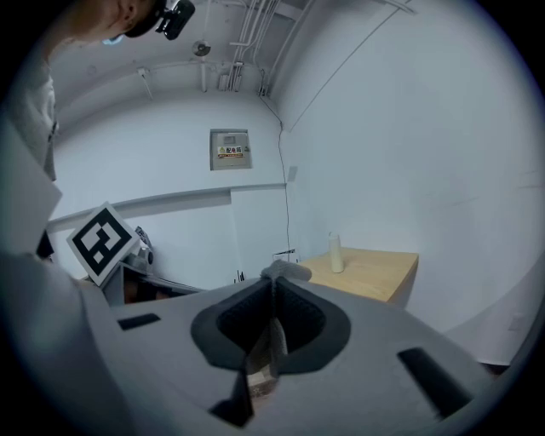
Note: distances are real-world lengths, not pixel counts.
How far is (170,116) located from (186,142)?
20.71 inches

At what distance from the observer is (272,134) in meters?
1.520

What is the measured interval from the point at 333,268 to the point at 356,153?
762 mm

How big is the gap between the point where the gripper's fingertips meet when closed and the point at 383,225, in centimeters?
87.7

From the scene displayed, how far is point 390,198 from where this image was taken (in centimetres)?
59.5

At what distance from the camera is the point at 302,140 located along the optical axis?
1.247m

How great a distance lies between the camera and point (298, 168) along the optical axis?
1416 millimetres

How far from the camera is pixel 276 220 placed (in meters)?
1.464

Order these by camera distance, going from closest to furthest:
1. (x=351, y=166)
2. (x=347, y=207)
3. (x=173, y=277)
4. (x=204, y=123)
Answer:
(x=351, y=166) < (x=347, y=207) < (x=173, y=277) < (x=204, y=123)

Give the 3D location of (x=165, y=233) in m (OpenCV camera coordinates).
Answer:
(-1.150, 0.198, 1.123)

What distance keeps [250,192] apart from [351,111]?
3.870ft

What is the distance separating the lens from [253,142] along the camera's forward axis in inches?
56.15

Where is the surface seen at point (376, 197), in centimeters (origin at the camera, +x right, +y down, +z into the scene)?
(64.4, -10.8, 67.6)

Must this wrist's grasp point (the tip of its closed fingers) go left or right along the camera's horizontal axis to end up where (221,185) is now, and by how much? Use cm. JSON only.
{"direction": "left", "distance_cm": 53.1}

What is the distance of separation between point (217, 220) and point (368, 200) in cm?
137.9

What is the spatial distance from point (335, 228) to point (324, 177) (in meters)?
0.458

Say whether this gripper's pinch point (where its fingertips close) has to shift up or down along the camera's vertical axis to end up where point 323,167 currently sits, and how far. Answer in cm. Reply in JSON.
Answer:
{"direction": "up", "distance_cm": 48.0}

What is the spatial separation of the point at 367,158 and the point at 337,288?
0.781 metres

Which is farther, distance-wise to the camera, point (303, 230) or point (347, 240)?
point (303, 230)

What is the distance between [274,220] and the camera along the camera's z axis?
1.457m

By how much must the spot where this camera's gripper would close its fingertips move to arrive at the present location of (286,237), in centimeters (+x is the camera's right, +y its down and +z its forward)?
(15.5, 20.5, 138.1)

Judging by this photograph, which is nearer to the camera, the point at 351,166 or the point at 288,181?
the point at 351,166

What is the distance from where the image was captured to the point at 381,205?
2.156ft

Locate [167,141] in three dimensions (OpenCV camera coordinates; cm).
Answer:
(-120.9, -83.4, 109.2)

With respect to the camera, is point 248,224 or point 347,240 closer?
point 347,240

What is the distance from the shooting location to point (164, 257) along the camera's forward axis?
108.9cm

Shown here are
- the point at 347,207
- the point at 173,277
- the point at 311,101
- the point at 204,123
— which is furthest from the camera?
the point at 204,123
